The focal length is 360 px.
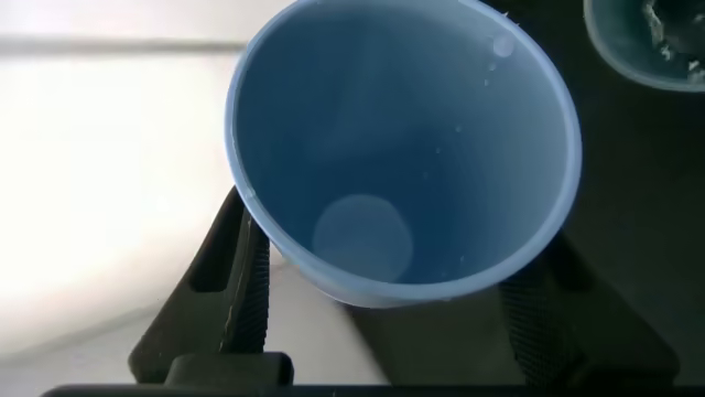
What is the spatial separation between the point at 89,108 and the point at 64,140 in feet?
0.129

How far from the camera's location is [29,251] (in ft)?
1.186

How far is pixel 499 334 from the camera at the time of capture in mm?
322

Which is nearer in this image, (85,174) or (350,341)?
(85,174)

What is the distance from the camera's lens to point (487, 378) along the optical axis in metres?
0.348

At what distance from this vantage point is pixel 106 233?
1.274 feet

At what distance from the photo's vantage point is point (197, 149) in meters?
0.370

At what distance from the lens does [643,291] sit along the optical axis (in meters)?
0.214

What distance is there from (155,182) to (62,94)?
11.5cm

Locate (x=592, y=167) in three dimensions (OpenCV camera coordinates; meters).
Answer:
(0.153, -0.019, 0.219)

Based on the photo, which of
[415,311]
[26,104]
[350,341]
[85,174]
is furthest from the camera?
[350,341]

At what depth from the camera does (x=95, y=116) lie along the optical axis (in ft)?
1.007

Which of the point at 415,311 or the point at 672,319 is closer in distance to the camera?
the point at 672,319

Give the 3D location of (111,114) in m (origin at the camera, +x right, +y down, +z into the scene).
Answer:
(-0.207, -0.073, 0.312)

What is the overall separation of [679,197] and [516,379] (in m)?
0.210

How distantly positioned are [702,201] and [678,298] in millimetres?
59

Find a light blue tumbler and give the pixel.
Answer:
(402, 143)

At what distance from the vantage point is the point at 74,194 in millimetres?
345
